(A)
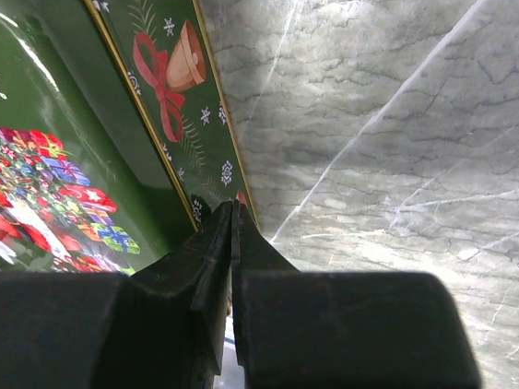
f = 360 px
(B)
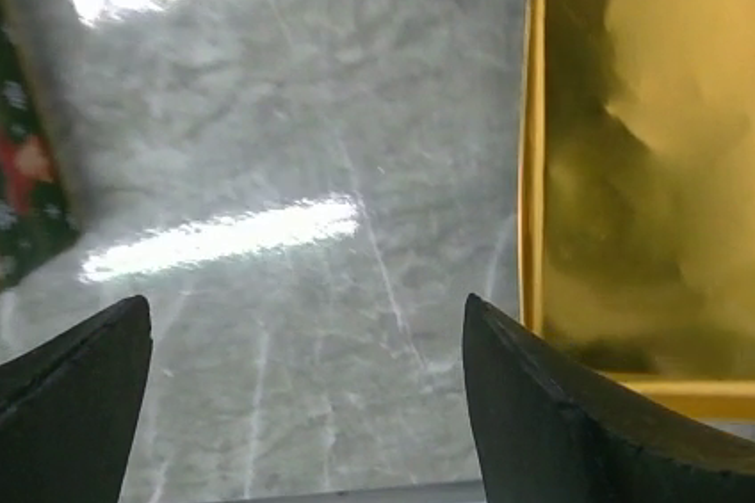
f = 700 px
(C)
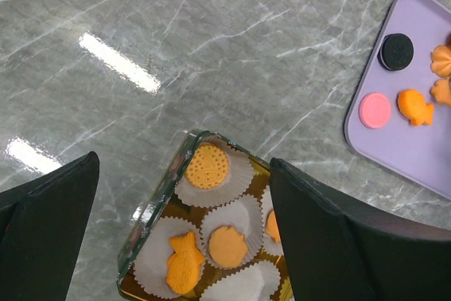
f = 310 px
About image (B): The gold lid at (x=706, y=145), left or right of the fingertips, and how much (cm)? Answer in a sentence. The lateral move that lines the hand up with the gold lid at (x=706, y=145) is 14.0 centimeters right.
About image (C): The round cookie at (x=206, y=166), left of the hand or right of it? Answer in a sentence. With the gripper as reference, the round cookie at (x=206, y=166) sits to the right.
